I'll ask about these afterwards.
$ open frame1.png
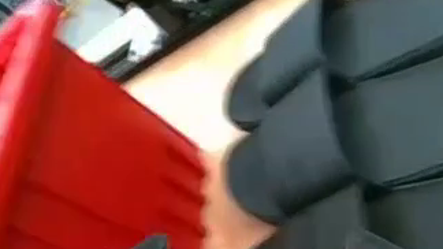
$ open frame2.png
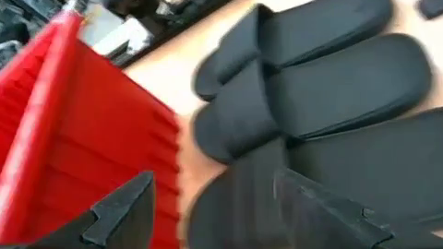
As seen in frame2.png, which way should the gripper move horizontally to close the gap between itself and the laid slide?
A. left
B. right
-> B
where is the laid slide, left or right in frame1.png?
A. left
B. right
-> B
